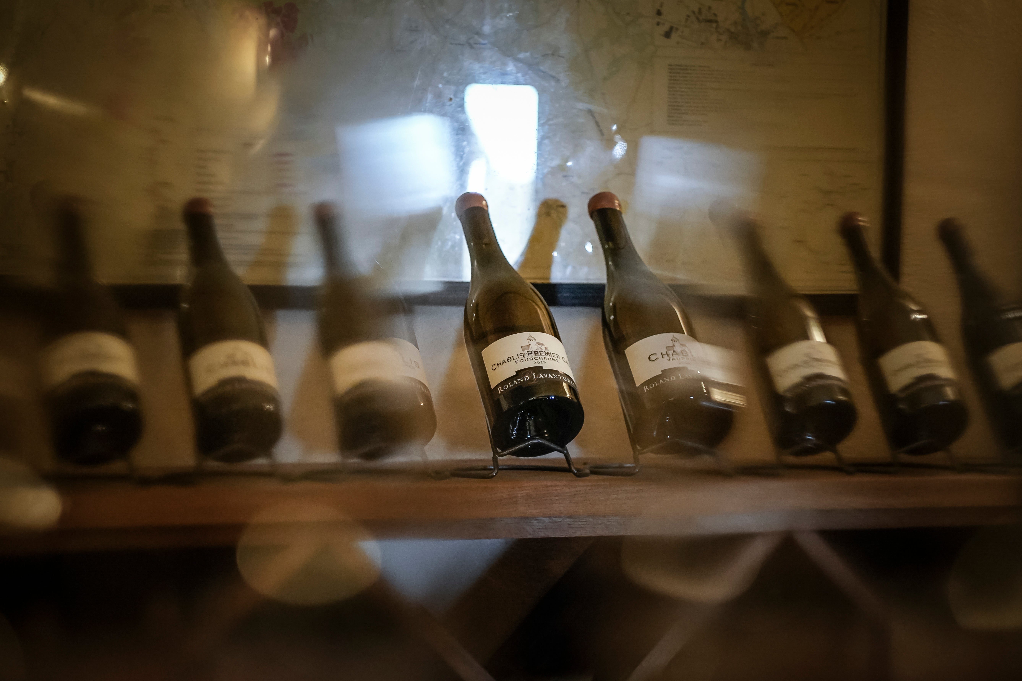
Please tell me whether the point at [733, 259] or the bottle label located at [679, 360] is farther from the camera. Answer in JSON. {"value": "point at [733, 259]"}
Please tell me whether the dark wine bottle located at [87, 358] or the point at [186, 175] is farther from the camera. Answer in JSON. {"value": "point at [186, 175]"}
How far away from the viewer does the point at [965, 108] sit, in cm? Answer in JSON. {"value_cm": 109.8}
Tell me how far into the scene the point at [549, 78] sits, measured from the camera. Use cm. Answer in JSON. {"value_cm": 100.5}
